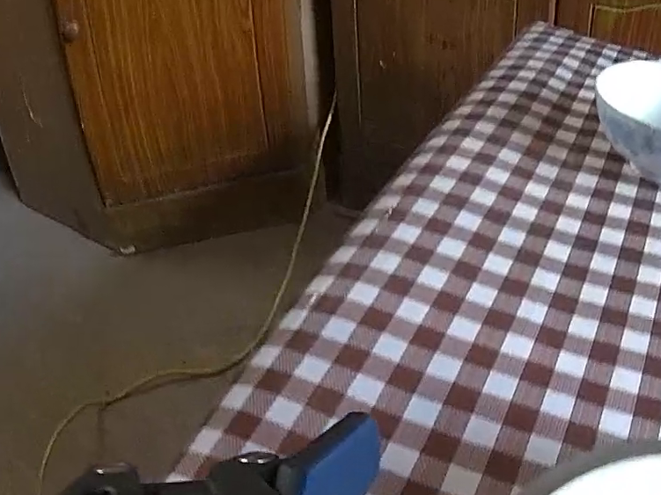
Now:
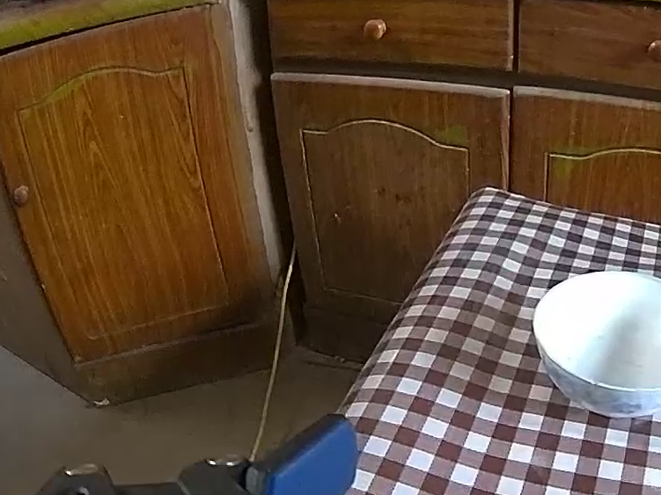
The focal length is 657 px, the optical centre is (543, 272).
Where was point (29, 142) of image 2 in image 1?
out of view
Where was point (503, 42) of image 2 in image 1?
out of view
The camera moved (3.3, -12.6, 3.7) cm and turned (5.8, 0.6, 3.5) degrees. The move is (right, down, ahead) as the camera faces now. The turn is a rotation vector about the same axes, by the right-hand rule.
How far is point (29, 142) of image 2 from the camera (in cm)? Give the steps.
In image 1: out of view, so can't triangulate
Depth by eye: about 70.1 cm
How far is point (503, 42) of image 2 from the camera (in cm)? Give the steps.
In image 1: out of view, so can't triangulate
Depth by eye: about 76.0 cm
